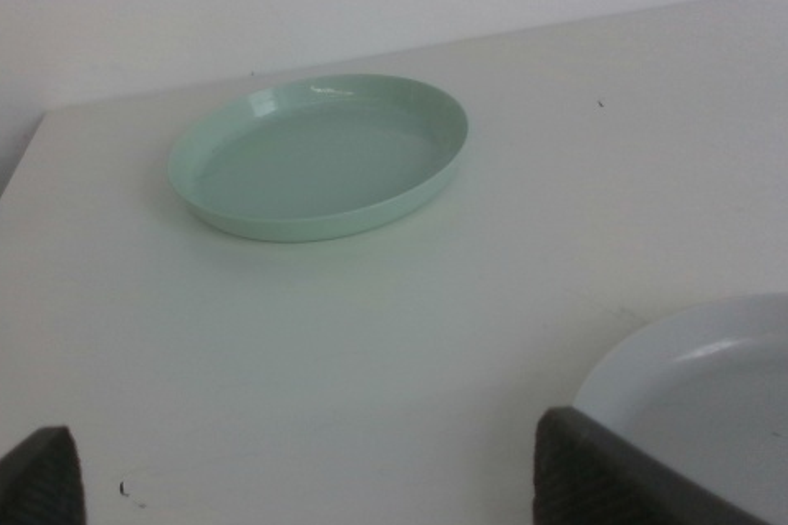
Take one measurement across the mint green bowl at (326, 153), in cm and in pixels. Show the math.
Actual size ≈ 18.6 cm
Opposite edges: (170, 180), (464, 138)
Size in the image = √((464 − 170)² + (180 − 138)²) = 297 px
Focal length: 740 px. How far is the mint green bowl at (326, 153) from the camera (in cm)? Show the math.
Distance = focal length × actual size ÷ size in the image = 740 × 18.6 ÷ 297 = 46.3 cm
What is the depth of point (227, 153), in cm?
52.2
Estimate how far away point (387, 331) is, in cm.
35.1
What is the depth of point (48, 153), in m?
0.58
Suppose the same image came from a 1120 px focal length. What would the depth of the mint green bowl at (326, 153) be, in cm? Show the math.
Distance = focal length × actual size ÷ size in the image = 1120 × 18.6 ÷ 297 = 70.1 cm
